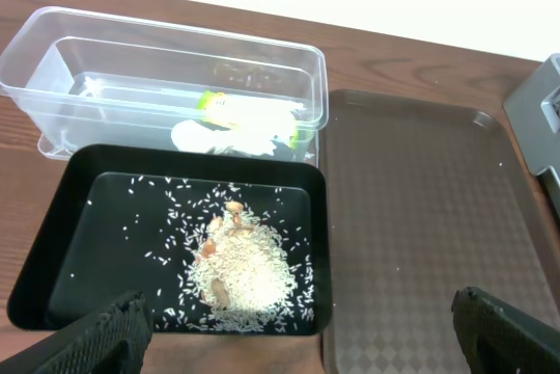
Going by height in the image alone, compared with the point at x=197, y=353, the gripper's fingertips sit higher.
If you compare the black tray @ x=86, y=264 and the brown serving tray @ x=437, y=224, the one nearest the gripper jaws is the black tray.
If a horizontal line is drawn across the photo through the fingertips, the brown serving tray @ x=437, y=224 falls above it.
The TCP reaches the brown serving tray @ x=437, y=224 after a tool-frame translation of 174 mm right, 158 mm down and 293 mm forward.
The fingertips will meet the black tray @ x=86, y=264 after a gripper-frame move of 212 mm left, 142 mm down and 193 mm forward.
